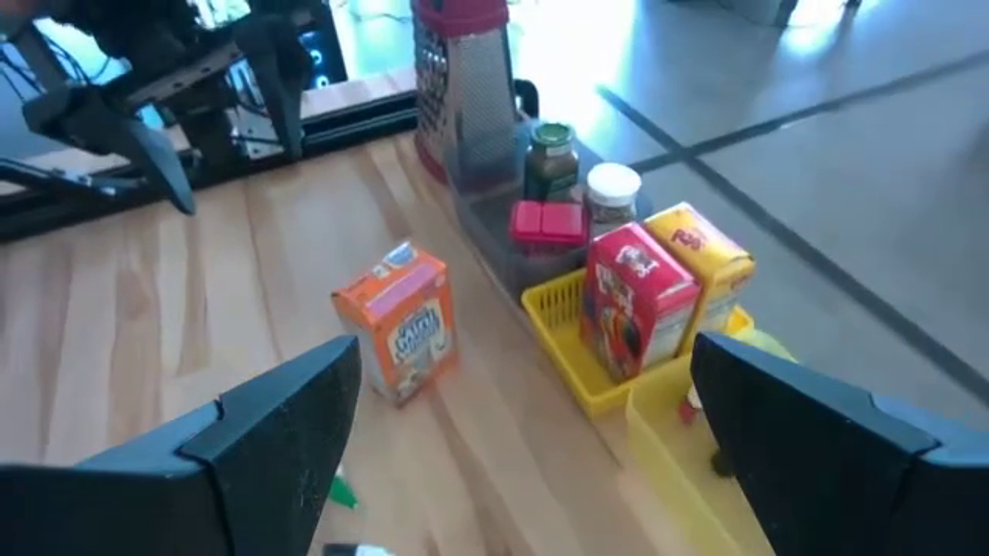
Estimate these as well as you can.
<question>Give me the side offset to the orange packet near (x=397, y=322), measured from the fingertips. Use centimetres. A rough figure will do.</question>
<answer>That's 7 cm to the left.</answer>
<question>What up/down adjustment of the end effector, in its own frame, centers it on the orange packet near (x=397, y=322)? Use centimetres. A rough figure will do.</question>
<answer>Move 10 cm down.</answer>
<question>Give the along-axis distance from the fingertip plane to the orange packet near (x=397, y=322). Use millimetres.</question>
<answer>Around 216 mm forward.</answer>
